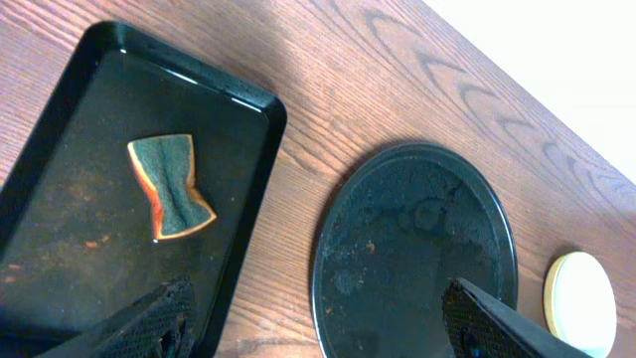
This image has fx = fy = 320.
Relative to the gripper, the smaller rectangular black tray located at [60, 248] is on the left.
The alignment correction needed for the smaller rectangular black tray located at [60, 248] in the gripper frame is 22 cm left and 10 cm down.
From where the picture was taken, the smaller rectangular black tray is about 27 cm away.
